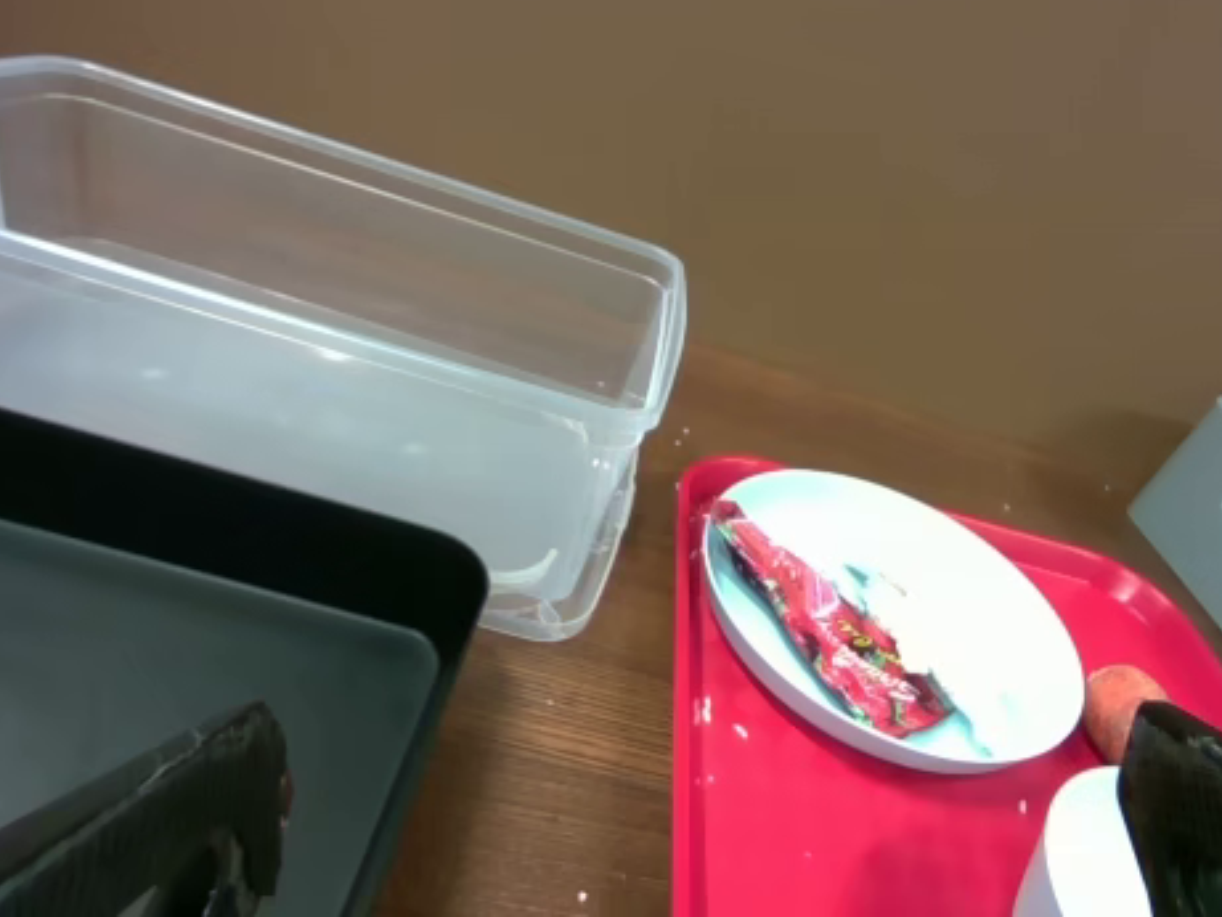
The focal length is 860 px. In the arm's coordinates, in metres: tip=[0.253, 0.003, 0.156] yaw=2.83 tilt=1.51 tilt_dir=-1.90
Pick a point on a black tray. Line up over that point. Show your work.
Black tray: at (112, 589)
Spot straight below the gripper: below the image
Gap right in the image ≈ -0.154 m
Gap up in the image ≈ 0.156 m
Image right, in the arm's axes = (cos(yaw), sin(yaw)) = (cos(2.83), sin(2.83)) = (-0.952, 0.307)
Image up, in the arm's axes = (-sin(yaw), cos(yaw)) = (-0.307, -0.952)
Move = gap right · image right + gap up · image up = -0.154 · (-0.952, 0.307) + 0.156 · (-0.307, -0.952) = (0.099, -0.196) m
New position = tip + move = (0.253, 0.003) + (0.099, -0.196) = (0.352, -0.193) m
Distance to move = √(0.099² + (-0.196)²) = 0.220 m
Lined up to begin with (within 0.02 m)? 0.220 ≥ 0.02, so no
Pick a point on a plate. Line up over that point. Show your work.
Plate: at (849, 523)
Spot straight below the gripper: below the image
Gap right in the image ≈ 0.129 m
Gap up in the image ≈ 0.310 m
Image right, in the arm's axes = (cos(yaw), sin(yaw)) = (cos(2.83), sin(2.83)) = (-0.952, 0.307)
Image up, in the arm's axes = (-sin(yaw), cos(yaw)) = (-0.307, -0.952)
Move = gap right · image right + gap up · image up = 0.129 · (-0.952, 0.307) + 0.310 · (-0.307, -0.952) = (-0.218, -0.256) m
New position = tip + move = (0.253, 0.003) + (-0.218, -0.256) = (0.035, -0.253) m
Distance to move = √((-0.218)² + (-0.256)²) = 0.336 m
Lined up to begin with (within 0.02 m)? 0.336 ≥ 0.02, so no
